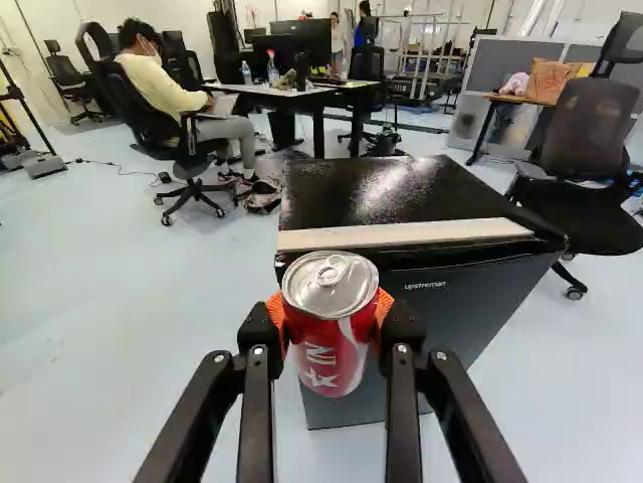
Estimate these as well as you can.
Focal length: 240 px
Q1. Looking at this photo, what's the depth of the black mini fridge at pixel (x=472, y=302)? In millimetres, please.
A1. 435 mm

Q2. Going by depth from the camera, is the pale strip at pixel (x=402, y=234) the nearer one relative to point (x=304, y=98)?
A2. yes

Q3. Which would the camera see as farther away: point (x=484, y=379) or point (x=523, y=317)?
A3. point (x=523, y=317)

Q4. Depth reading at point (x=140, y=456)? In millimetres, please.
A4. 775 mm

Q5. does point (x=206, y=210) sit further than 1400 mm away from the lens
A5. yes

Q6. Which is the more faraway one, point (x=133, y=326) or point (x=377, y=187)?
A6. point (x=133, y=326)

